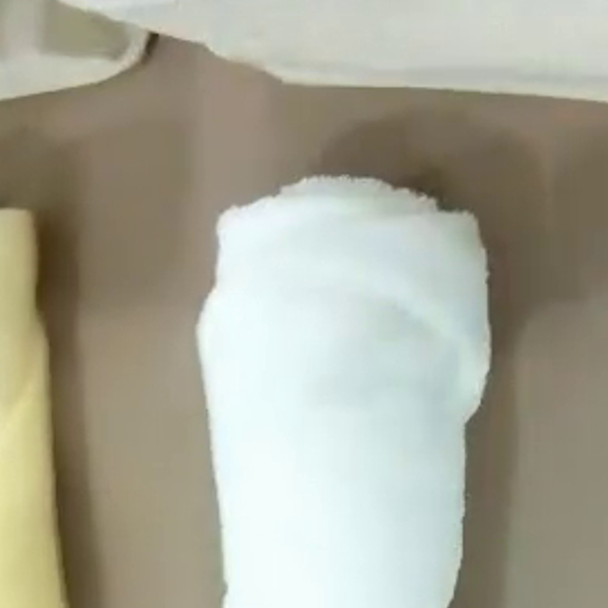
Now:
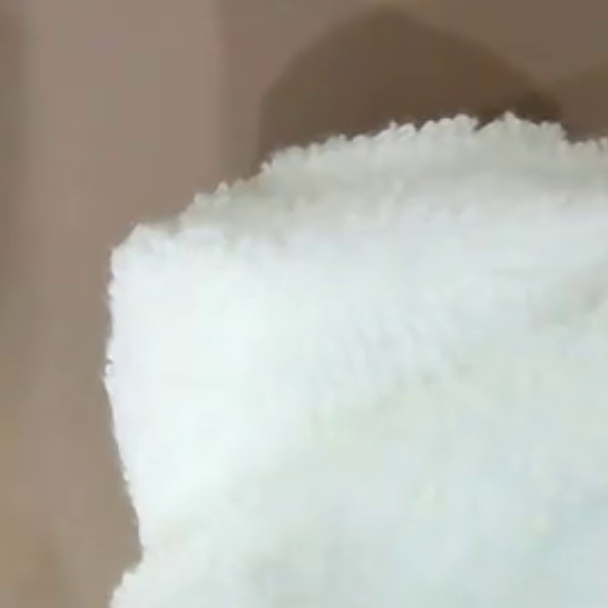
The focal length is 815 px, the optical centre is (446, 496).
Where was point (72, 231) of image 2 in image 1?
[209, 230]
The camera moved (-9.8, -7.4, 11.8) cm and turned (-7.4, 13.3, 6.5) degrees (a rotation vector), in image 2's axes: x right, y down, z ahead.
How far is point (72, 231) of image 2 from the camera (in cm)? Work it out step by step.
Match in image 1: (209, 230)
Lens distortion: too large to triangulate
Depth ≈ 12.2 cm
